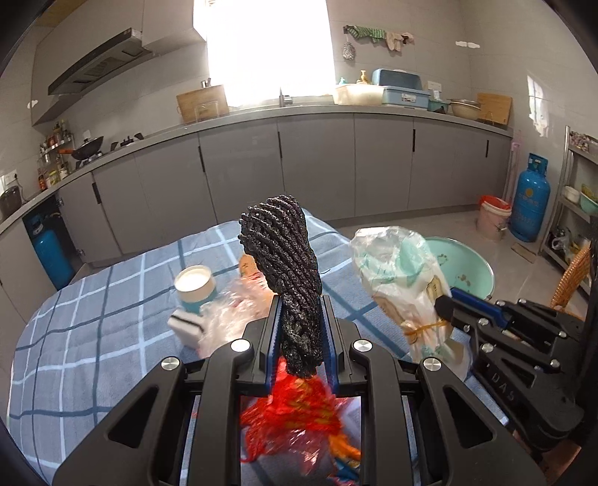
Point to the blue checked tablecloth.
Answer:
(93, 322)

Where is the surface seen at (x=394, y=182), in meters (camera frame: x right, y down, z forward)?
(0.599, -0.402, 1.339)

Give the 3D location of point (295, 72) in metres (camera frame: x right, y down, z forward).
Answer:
(-0.030, -1.276, 1.350)

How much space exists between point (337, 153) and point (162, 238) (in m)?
1.20

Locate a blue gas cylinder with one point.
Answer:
(531, 198)

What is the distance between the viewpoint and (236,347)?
2.91 inches

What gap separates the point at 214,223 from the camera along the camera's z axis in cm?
131.5

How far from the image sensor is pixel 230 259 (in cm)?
44.4

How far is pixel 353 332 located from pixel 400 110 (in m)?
1.41

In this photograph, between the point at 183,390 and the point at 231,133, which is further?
the point at 231,133

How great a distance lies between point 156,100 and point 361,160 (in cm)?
159.2

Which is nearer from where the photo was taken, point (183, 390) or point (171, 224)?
point (183, 390)

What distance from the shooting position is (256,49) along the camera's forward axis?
47.41 inches

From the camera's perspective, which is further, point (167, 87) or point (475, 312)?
point (167, 87)

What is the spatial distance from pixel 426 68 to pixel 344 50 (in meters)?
0.80

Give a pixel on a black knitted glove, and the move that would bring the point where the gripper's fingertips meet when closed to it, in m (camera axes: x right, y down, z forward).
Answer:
[284,254], offset (-0.008, -0.030, -0.001)

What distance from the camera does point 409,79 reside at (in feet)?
4.10

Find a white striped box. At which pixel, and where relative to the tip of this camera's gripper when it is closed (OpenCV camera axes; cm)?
[187, 323], offset (-13.6, 6.1, 11.6)

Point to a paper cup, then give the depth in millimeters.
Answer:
[196,286], 261 millimeters

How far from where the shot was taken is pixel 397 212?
57.77 inches

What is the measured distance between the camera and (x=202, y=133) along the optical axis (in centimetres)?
103.0

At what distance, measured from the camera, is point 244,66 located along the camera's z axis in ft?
4.16
